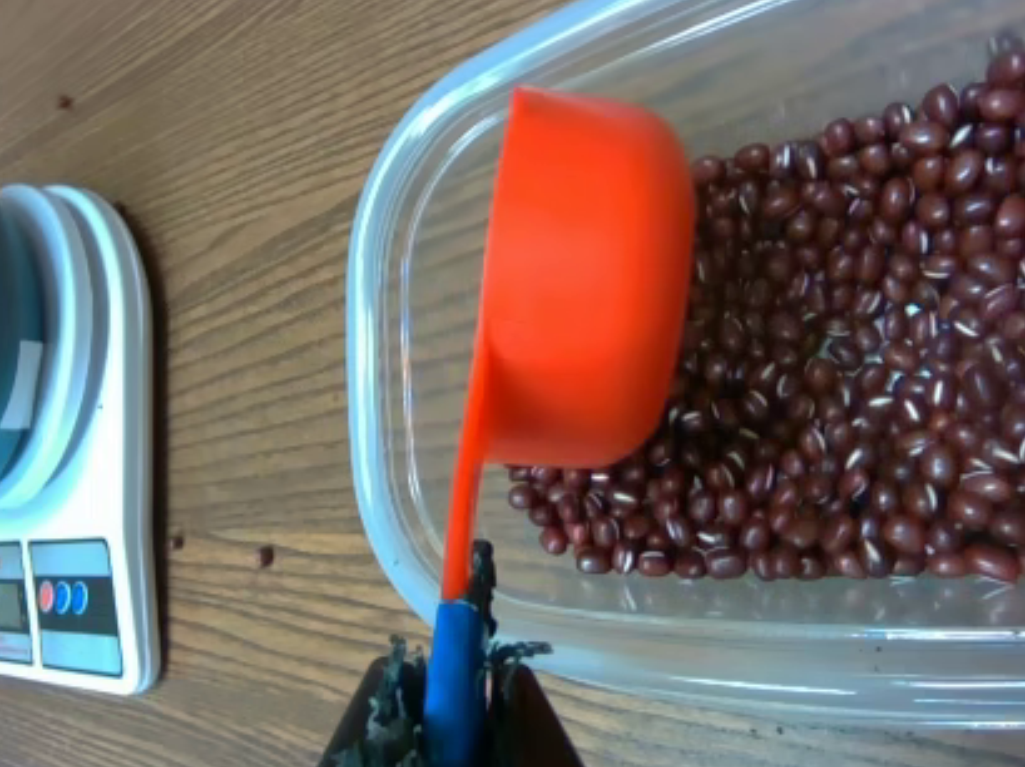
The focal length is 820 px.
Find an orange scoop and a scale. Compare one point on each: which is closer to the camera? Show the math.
Orange scoop: at (592, 211), depth ≈ 11.6 cm
Scale: at (51, 532), depth ≈ 34.2 cm
Depths: 11.6 < 34.2
Answer: orange scoop
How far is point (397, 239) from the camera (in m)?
0.171
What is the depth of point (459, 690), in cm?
7.9
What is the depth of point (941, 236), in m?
0.149
